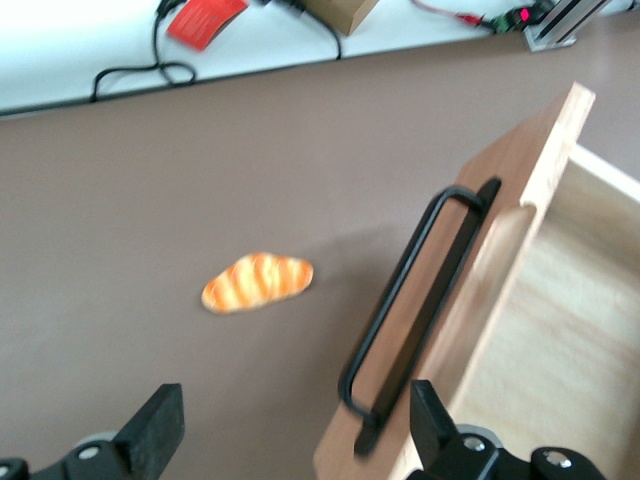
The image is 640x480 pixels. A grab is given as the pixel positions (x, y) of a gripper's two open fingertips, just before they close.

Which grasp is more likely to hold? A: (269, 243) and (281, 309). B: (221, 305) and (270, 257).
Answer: A

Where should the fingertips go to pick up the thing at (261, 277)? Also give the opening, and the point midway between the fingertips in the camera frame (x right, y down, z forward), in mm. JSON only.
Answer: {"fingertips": [[245, 249], [272, 310]], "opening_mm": 86, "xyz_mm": [-82, 44, 498]}

